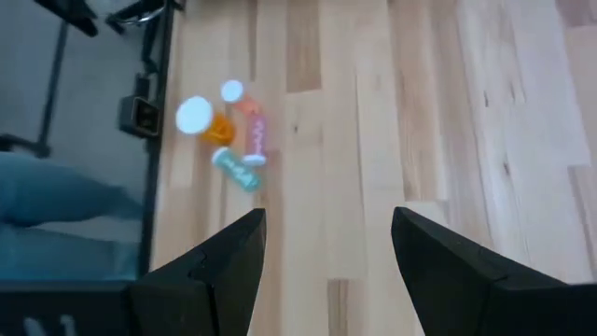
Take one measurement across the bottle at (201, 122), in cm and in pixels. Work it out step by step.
Physical span ≈ 7.3 cm
Edge pixels: (182, 105), (227, 145)
Apparent span = √((227 - 182)² + (145 - 105)²) = 60 px
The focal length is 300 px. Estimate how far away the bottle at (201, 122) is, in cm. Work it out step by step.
Distance = focal length · physical span / apparent span = 300 · 7.3 / 60 = 36.5 cm
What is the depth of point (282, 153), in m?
0.37
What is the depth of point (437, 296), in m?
0.07
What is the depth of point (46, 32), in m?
1.82
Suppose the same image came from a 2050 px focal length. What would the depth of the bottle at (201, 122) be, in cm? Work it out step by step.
Distance = focal length · physical span / apparent span = 2050 · 7.3 / 60 = 249.4 cm
